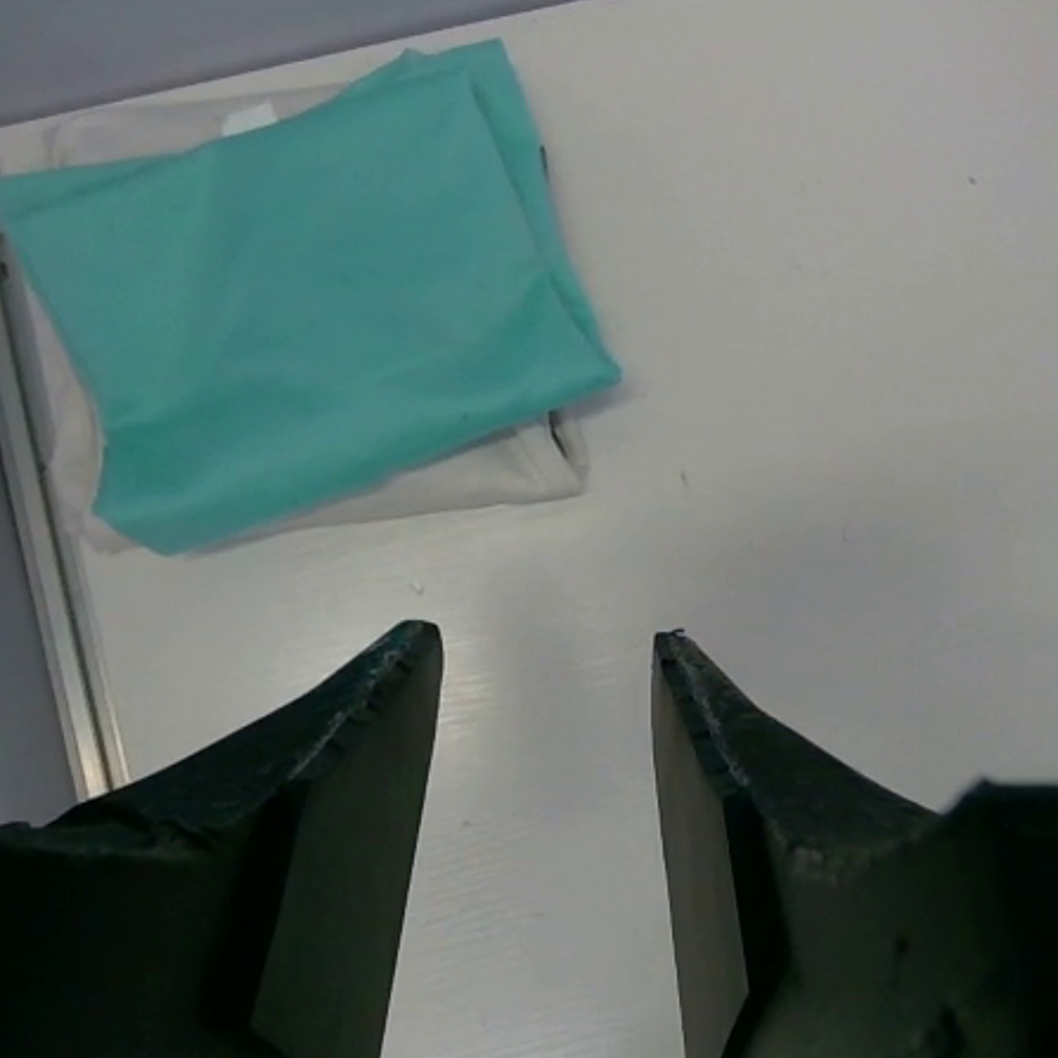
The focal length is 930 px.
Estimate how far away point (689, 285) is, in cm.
48.0
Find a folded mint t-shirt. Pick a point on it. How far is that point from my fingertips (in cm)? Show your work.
Where the fingertips would meet: pixel (539, 650), depth ≈ 14.9 cm
Folded mint t-shirt: pixel (294, 325), depth ≈ 39.8 cm
Forward = object depth − fingertip depth = 39.8 − 14.9 = 24.9 cm
Right of the fingertips ≈ -11.5 cm
Down from the fingertips ≈ -11.1 cm
Straight-line distance = √(forward² + right² + down²) = √(24.9² + (-11.5)² + (-11.1)²) = 29.6 cm
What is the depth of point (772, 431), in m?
0.47
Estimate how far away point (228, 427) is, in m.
0.39
